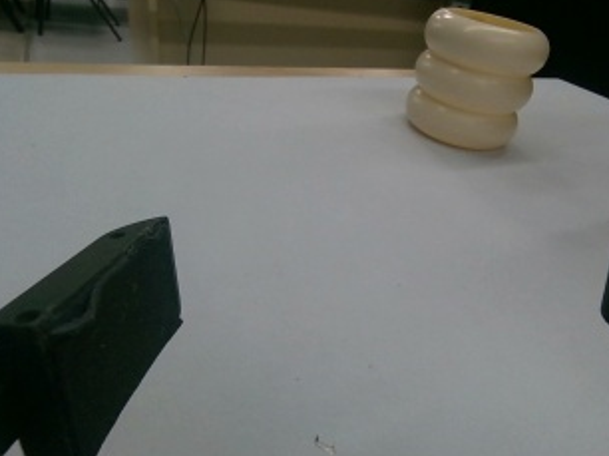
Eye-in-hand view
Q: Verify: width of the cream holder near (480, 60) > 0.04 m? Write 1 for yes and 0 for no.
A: 1
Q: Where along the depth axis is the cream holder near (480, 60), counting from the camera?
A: 0.34 m
